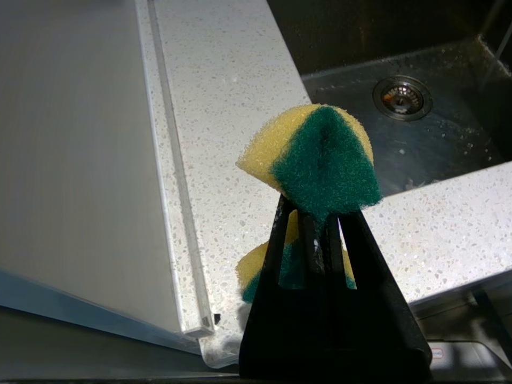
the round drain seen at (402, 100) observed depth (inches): 27.4
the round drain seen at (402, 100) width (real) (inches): 4.6
